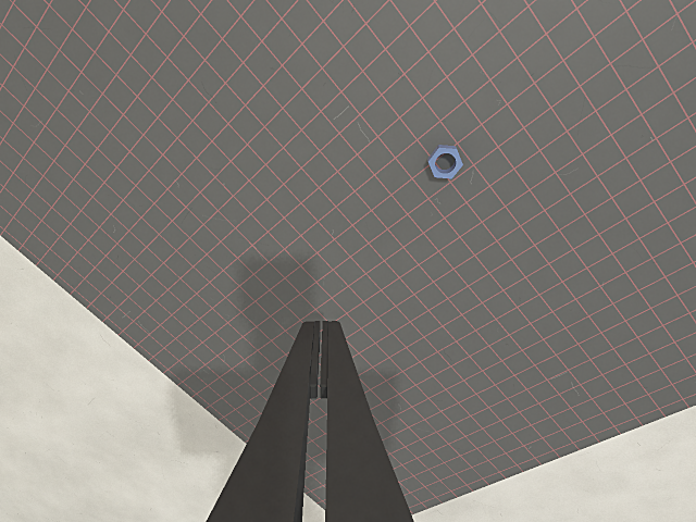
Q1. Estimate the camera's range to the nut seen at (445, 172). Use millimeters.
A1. 184

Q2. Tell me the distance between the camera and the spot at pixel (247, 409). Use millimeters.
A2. 274

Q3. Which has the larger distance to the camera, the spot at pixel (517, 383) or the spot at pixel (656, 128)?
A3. spot at pixel (517, 383)

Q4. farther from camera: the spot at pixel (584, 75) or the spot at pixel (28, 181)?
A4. spot at pixel (28, 181)

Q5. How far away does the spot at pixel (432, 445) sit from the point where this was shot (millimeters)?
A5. 264

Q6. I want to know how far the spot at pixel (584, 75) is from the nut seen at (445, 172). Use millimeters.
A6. 63

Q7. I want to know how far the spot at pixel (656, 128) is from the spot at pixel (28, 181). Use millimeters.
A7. 298

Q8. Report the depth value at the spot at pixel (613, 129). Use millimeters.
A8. 171

